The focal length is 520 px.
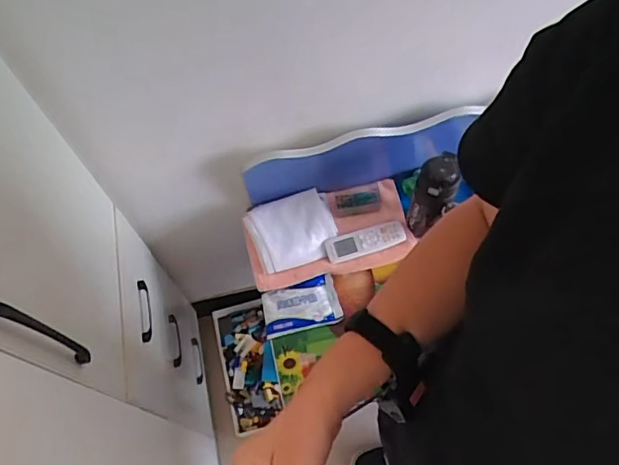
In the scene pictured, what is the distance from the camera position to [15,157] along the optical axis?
80.1cm

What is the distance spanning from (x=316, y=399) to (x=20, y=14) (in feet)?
1.652

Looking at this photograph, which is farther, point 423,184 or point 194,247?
point 194,247

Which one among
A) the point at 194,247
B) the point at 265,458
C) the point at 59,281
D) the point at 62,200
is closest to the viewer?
the point at 265,458

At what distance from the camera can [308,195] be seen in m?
1.068

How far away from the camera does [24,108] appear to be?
27.96 inches

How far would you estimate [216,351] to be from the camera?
149.5 cm

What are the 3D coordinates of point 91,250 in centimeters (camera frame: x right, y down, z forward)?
(-41.8, 3.4, 98.9)

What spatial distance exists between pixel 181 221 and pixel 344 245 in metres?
0.346

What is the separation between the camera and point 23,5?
539mm

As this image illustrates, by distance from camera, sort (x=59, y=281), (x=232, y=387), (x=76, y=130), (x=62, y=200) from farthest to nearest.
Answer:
(x=232, y=387) → (x=59, y=281) → (x=62, y=200) → (x=76, y=130)

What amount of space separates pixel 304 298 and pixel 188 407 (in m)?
0.549

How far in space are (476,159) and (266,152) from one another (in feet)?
1.878

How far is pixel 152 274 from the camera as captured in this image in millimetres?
1153

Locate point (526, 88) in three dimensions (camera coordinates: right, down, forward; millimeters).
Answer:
(142, -94, 346)

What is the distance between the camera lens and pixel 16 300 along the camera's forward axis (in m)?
1.004

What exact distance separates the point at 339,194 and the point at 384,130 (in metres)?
0.200

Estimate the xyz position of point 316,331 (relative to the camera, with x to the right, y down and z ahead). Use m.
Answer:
(0.013, 0.189, 0.997)

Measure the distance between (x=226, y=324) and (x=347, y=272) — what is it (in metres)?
0.623

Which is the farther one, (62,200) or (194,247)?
(194,247)

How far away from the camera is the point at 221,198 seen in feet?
3.489

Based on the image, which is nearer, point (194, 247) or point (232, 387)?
point (194, 247)

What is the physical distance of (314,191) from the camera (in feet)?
3.523
